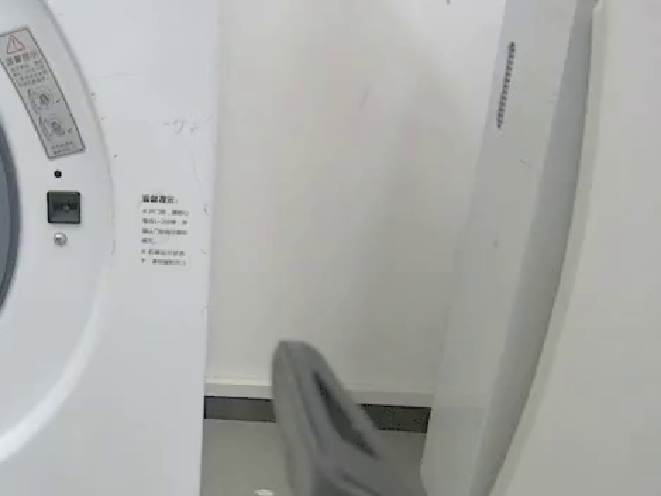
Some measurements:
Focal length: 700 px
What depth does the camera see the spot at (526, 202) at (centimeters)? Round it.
Around 70cm.
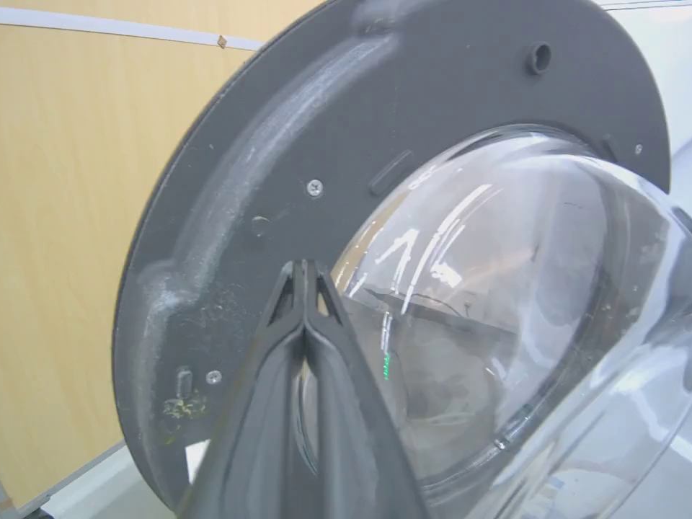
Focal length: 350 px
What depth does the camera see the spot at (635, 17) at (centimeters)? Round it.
Around 33cm.
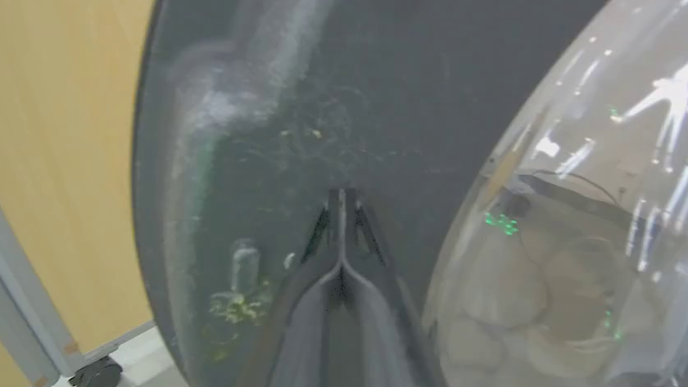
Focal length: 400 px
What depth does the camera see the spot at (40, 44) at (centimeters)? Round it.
Around 38cm.
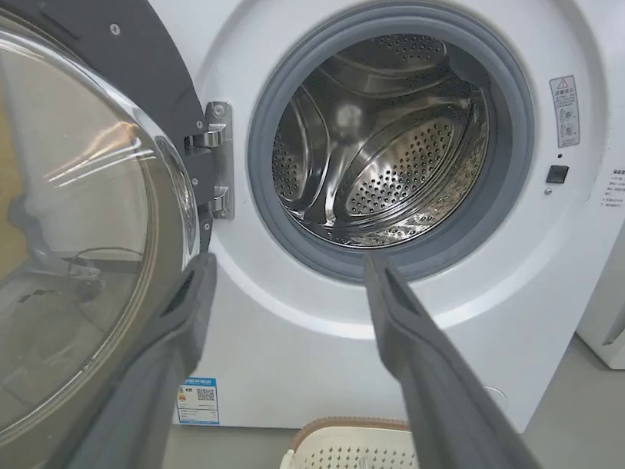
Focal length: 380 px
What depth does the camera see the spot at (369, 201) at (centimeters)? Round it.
Around 86cm.
